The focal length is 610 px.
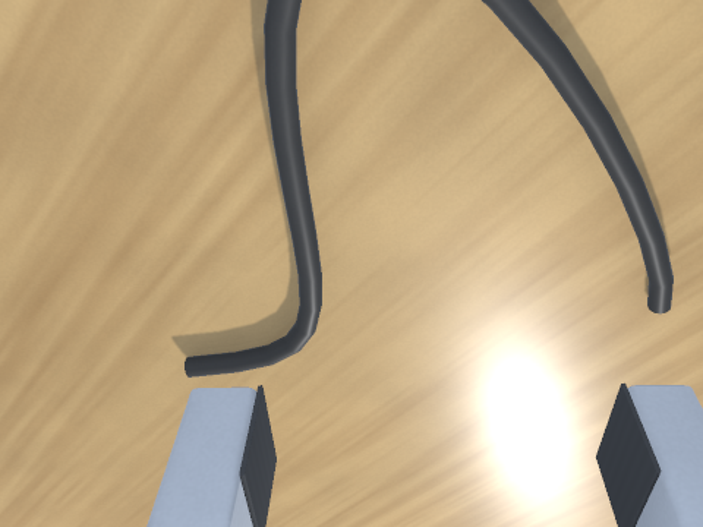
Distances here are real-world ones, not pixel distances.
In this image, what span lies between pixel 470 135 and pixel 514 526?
0.201m

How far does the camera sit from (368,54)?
0.128 m

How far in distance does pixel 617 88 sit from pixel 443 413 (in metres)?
0.125

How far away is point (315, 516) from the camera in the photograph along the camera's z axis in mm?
262

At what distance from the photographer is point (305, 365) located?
19.5 cm

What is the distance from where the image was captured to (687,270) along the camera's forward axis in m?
0.165

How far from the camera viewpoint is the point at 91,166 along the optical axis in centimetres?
14.8

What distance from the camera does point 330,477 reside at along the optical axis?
24.1 centimetres

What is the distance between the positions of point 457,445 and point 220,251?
0.120 m

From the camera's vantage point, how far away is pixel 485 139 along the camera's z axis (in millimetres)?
140

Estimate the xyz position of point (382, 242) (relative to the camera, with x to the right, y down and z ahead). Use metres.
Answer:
(0.008, -0.006, 0.161)

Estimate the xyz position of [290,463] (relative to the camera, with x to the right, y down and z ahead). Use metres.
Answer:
(-0.023, 0.077, 0.234)

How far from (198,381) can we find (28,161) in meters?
0.086

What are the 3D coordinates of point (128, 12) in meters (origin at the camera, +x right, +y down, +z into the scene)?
(-0.044, -0.050, 0.124)

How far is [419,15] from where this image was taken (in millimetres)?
122

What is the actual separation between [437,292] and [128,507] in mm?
171

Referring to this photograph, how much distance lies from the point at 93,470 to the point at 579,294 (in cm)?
19.1

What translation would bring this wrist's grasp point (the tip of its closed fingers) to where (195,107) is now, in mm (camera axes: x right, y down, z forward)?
(-52, -66, 19)

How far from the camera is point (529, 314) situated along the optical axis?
0.178 m
